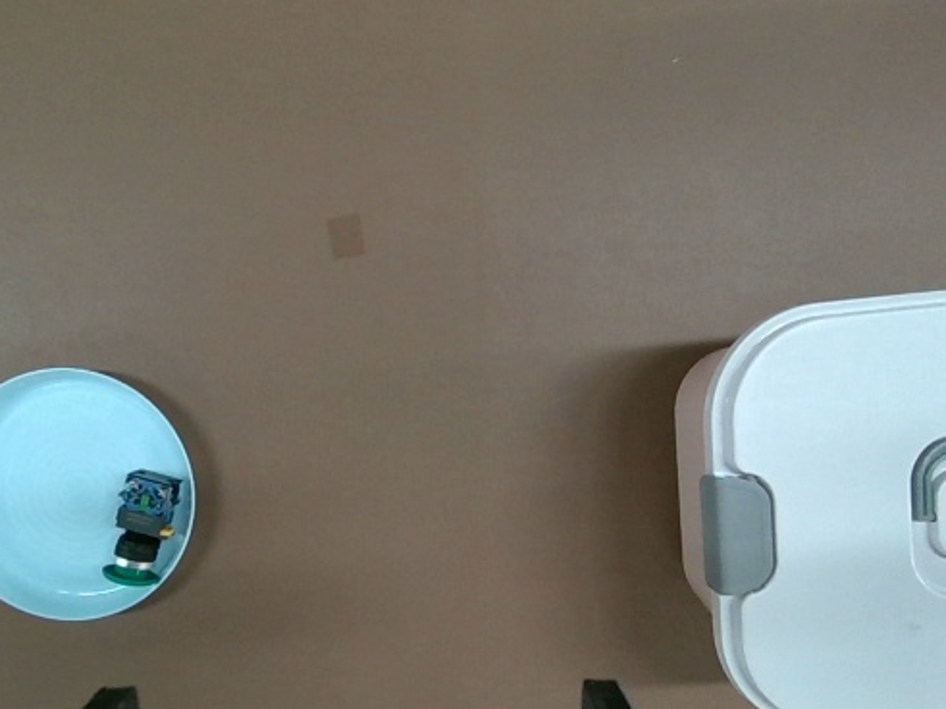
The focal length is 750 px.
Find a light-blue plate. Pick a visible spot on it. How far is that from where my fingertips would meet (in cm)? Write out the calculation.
Where the fingertips would meet: pixel (365, 697), depth ≈ 16.4 cm
Light-blue plate: pixel (41, 455), depth ≈ 55.1 cm
Ahead = object depth − fingertip depth = 55.1 − 16.4 = 38.7 cm
Right of the fingertips ≈ -26.5 cm
Down from the fingertips ≈ -3.2 cm
Straight-line distance = √(ahead² + right² + down²) = √(38.7² + (-26.5)² + (-3.2)²) = 47.0 cm
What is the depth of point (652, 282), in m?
0.53
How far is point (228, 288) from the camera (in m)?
0.54
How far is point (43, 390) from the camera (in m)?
0.54
